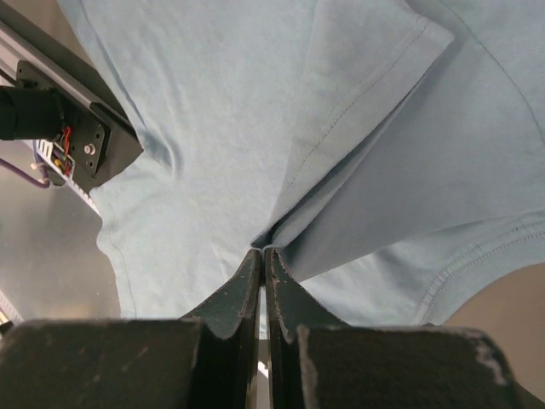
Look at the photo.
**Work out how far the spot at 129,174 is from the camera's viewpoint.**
Roughly 39.1 cm

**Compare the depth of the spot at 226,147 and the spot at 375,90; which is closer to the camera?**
The spot at 375,90

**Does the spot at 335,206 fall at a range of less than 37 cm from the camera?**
Yes

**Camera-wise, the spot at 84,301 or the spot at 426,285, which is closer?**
The spot at 426,285

